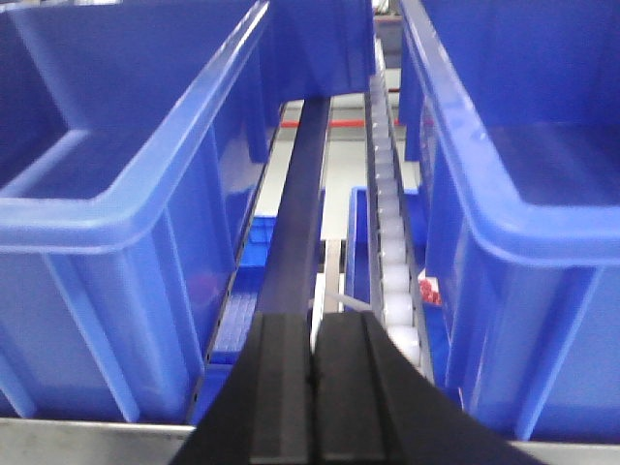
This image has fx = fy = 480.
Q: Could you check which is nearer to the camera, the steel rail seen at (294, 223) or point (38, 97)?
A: the steel rail seen at (294, 223)
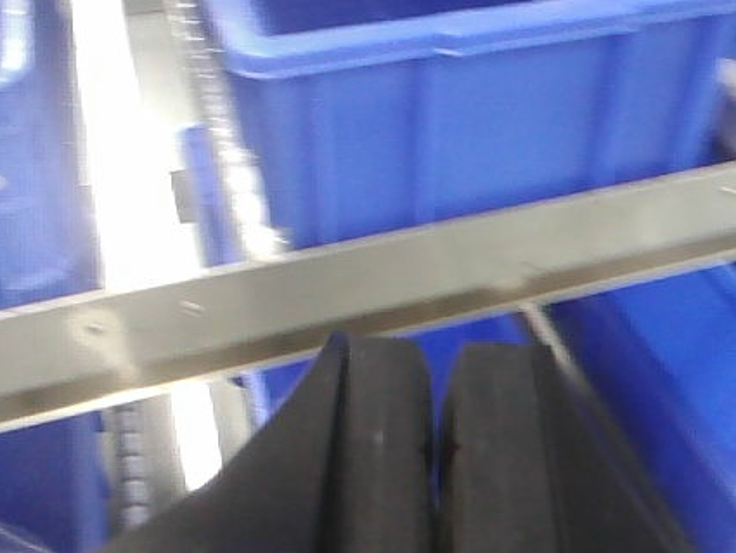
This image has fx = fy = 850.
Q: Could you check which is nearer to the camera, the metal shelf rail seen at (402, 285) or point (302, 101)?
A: point (302, 101)
